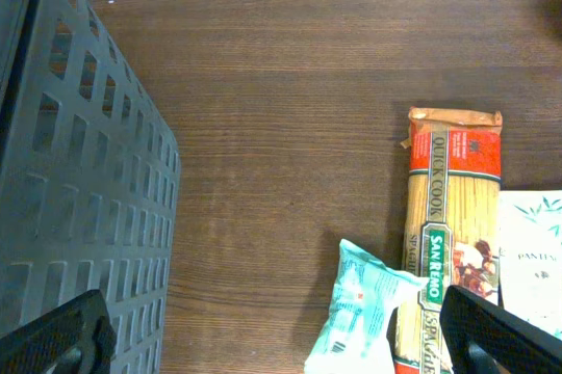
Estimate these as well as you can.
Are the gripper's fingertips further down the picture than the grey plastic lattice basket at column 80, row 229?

Yes

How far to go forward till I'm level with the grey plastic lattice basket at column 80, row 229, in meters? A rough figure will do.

0.07 m

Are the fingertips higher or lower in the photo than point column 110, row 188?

Lower

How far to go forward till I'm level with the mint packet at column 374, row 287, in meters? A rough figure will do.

0.17 m

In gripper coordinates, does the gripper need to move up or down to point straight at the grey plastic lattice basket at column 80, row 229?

Down

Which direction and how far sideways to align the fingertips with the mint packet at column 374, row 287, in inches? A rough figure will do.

Right 3 in

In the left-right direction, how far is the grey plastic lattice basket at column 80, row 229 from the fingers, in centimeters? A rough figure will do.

Left 10 cm

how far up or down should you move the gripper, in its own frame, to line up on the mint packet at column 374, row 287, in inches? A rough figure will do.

Down 6 in

